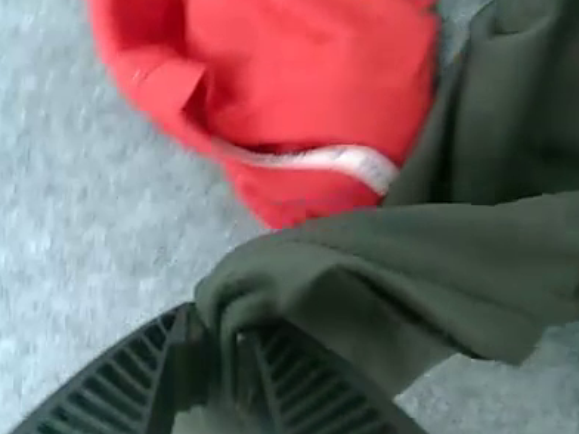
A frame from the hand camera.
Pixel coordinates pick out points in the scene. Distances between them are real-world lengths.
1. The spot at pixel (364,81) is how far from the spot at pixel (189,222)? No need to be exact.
around 9 centimetres
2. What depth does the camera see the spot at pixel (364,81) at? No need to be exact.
around 22 centimetres
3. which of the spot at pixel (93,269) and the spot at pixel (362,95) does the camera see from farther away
the spot at pixel (93,269)
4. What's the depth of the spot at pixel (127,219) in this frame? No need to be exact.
around 27 centimetres
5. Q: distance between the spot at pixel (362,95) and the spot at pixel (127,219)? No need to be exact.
around 11 centimetres
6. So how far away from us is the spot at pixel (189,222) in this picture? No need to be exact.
around 27 centimetres
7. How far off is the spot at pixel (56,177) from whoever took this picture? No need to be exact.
around 28 centimetres
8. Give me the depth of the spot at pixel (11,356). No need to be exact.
around 28 centimetres
